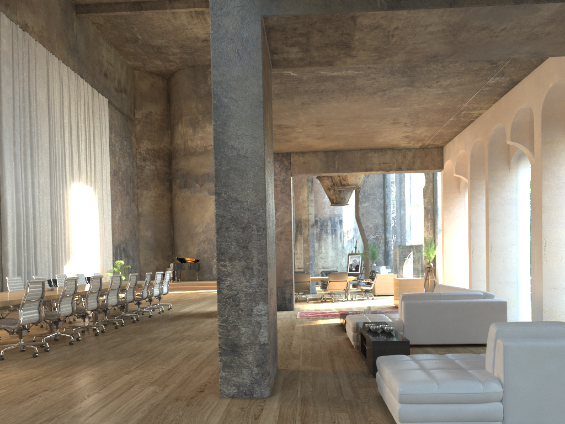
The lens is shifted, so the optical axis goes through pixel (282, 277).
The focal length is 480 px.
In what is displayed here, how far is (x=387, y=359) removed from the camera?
3956 mm

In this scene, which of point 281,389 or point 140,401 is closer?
point 140,401

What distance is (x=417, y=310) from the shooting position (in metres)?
6.43

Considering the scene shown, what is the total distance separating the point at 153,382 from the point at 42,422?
1.28 m

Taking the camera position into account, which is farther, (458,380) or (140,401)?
(140,401)

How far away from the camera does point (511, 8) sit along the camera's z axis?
407 centimetres

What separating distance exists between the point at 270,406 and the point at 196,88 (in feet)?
80.1

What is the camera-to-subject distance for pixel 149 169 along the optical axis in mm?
26100

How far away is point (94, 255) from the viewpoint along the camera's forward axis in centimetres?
2002

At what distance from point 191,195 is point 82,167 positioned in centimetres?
720

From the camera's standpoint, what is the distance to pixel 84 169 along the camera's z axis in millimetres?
19279

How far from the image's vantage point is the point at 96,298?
859 cm

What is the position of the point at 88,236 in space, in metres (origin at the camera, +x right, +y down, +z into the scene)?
(-7.84, -1.66, 19.60)

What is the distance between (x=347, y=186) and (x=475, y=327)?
10387 mm

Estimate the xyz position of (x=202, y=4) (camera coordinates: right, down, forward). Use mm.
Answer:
(-3111, -10663, 18918)

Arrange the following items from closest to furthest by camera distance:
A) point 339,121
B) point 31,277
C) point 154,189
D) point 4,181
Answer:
point 339,121 → point 4,181 → point 31,277 → point 154,189

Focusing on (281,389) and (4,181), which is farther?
(4,181)

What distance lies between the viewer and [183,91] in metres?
25.7

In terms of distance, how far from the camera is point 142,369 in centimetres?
546

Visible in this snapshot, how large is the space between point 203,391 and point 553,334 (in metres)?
2.89

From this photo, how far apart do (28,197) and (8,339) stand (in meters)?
8.73

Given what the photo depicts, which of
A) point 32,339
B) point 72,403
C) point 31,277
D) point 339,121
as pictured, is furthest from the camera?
point 31,277

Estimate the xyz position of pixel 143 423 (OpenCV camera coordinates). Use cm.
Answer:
(-103, 108, 358)
